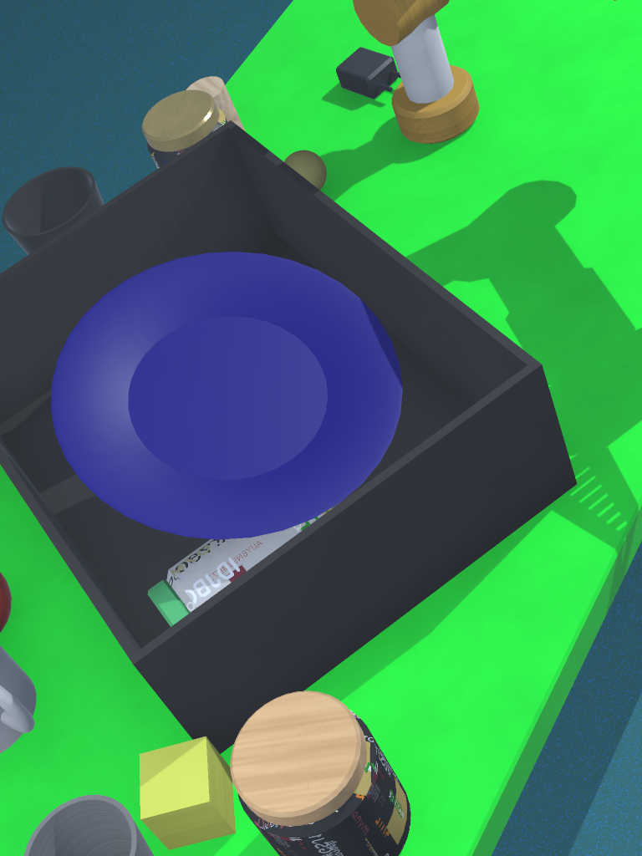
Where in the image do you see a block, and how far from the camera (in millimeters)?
[186, 793], 816 millimeters

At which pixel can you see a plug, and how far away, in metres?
(368, 73), 1.266 metres

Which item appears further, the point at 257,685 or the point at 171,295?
the point at 171,295

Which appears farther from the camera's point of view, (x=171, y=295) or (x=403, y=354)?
(x=403, y=354)

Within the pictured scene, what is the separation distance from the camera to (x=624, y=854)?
1465mm

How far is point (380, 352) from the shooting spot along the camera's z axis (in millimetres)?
943

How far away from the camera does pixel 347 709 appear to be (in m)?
0.757

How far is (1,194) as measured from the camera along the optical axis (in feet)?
8.726

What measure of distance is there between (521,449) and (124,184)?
1.805m

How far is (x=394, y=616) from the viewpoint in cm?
89.8

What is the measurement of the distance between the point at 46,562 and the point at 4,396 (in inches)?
6.65

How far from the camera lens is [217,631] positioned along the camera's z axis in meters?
0.815

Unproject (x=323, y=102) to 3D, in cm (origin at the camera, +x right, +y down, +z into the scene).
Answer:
(0.2, -30.4, 130.2)

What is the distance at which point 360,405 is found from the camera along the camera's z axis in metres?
0.922

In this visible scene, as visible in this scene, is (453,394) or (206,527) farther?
(453,394)

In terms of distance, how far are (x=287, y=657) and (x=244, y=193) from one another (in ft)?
1.461

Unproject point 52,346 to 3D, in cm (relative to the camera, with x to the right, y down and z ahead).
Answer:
(-21.8, -6.6, 113.2)

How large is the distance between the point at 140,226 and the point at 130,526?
25.0 cm

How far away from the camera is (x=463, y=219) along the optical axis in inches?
44.61
